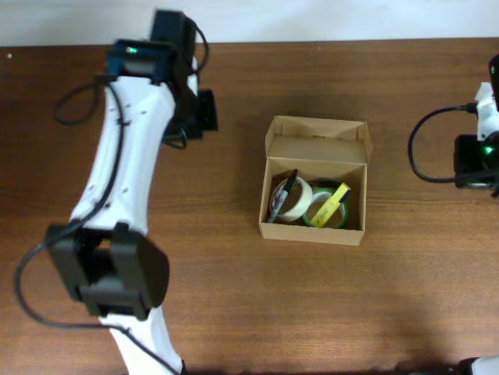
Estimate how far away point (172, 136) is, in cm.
72.3
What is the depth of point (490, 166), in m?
0.58
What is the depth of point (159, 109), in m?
0.53
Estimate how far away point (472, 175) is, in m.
0.61
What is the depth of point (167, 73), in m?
0.54
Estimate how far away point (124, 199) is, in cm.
47.7
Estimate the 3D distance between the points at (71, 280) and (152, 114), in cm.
19.4
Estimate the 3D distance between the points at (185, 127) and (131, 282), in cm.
29.0
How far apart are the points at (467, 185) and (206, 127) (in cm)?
38.6
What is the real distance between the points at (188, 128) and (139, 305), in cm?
29.7
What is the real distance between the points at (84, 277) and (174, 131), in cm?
29.4
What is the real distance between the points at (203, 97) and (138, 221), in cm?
30.3
